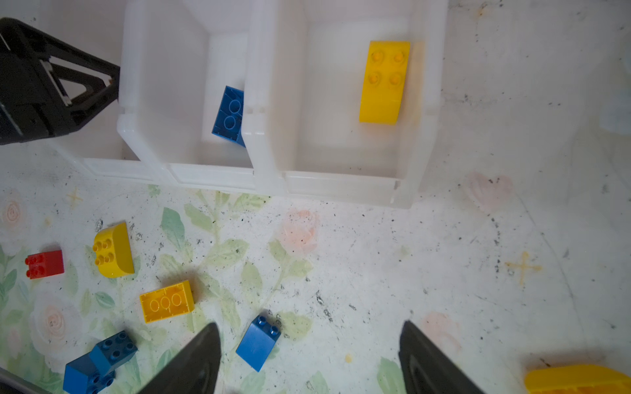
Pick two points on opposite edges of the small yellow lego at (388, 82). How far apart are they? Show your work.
Physical span ≈ 3.1 cm
Edge pixels: (364, 78), (404, 85)
Span in pixels = √((404 − 364)² + (85 − 78)²) = 41 px
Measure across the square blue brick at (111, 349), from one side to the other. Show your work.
Physical span ≈ 3.5 cm
Edge pixels: (105, 340), (121, 365)
Span in pixels = √((121 − 105)² + (365 − 340)²) = 30 px
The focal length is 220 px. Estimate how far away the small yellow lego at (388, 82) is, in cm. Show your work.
Depth = focal length × physical span / span in pixels = 220 × 3.1 / 41 = 16.6 cm
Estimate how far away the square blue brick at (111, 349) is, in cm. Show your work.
Depth = focal length × physical span / span in pixels = 220 × 3.5 / 30 = 25.7 cm
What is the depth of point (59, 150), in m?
0.23
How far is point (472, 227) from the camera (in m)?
0.20
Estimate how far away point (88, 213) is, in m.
0.31
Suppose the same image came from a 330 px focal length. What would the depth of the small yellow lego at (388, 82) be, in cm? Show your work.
Depth = focal length × physical span / span in pixels = 330 × 3.1 / 41 = 25.0 cm
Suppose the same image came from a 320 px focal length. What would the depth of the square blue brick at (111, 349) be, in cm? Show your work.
Depth = focal length × physical span / span in pixels = 320 × 3.5 / 30 = 37.3 cm
